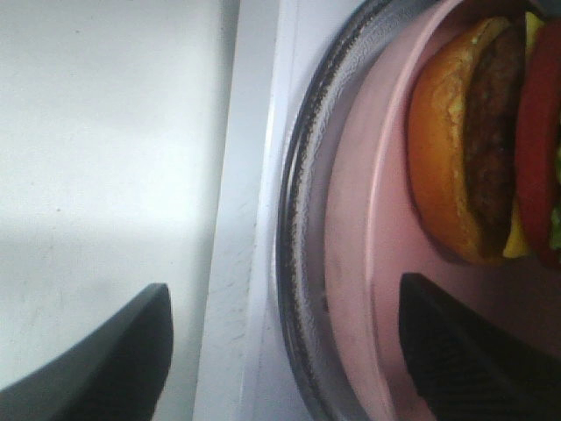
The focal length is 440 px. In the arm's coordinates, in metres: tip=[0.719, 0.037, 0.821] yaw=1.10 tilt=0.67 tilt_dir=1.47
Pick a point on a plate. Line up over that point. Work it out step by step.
Plate: pixel (368, 264)
Going straight down, the gripper lands at: (164, 248)
Gap right in the image ≈ 0.031 m
Gap up in the image ≈ 0.008 m, ignoring height (the point only appears below the landing spot because of the viewpoint)
Image right, in the arm's axes = (cos(yaw), sin(yaw)) = (cos(1.10), sin(1.10)) = (0.454, 0.891)
Image up, in the arm's axes = (-sin(yaw), cos(yaw)) = (-0.891, 0.454)
Move = gap right × image right + gap up × image up = 0.031 × (0.454, 0.891) + 0.008 × (-0.891, 0.454) = (0.007, 0.031) m
Target = tip + move = (0.719, 0.037) + (0.007, 0.031) = (0.726, 0.068) m
Distance to move = √(0.007² + 0.031²) = 0.032 m
Lined up before the move (within 0.02 m)? 0.032 ≥ 0.02, so no
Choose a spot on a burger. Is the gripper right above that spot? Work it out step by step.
Burger: pixel (478, 141)
Going straight down, the gripper lands at: (164, 248)
Gap right in the image ≈ 0.095 m
Gap up in the image ≈ 0.045 m
Image right, in the arm's axes = (cos(yaw), sin(yaw)) = (cos(1.10), sin(1.10)) = (0.454, 0.891)
Image up, in the arm's axes = (-sin(yaw), cos(yaw)) = (-0.891, 0.454)
Move = gap right × image right + gap up × image up = 0.095 × (0.454, 0.891) + 0.045 × (-0.891, 0.454) = (0.003, 0.105) m
Target = tip + move = (0.719, 0.037) + (0.003, 0.105) = (0.722, 0.142) m
Distance to move = √(0.003² + 0.105²) = 0.105 m
Lined up (within 0.02 m)? 0.105 ≥ 0.02, so no
